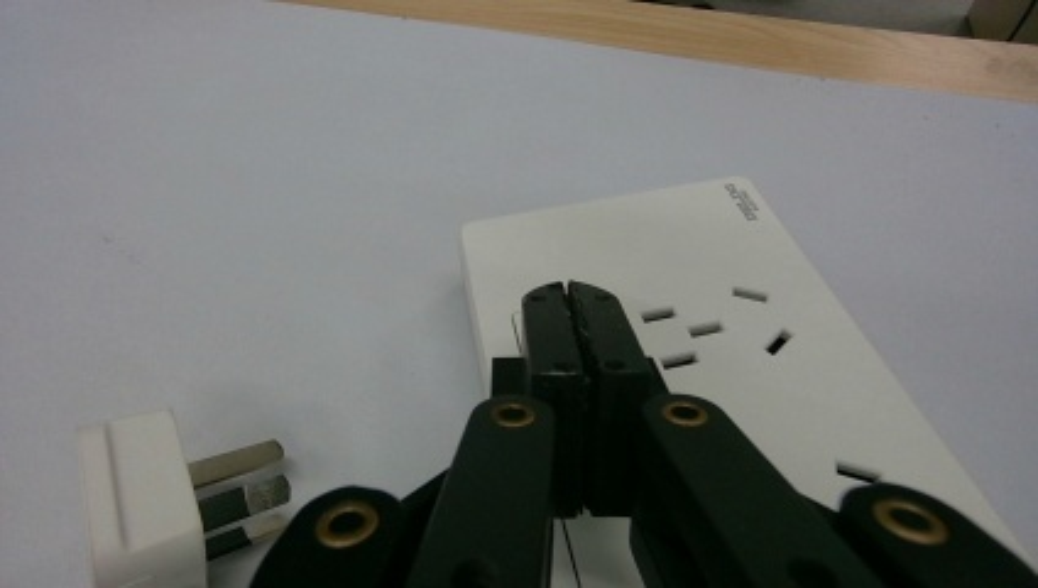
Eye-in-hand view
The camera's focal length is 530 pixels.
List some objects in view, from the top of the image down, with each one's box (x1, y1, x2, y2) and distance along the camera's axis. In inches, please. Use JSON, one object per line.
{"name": "white power strip", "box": [463, 179, 1026, 586], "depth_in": 4.9}
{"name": "white power plug", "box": [78, 412, 289, 588], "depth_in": 3.5}

